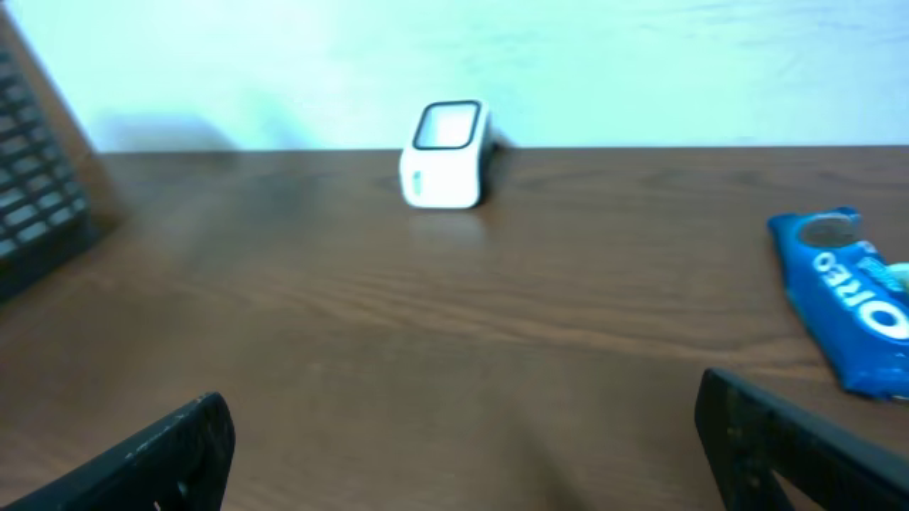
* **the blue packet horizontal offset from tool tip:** right: 260 millimeters
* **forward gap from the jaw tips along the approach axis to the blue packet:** 196 millimeters
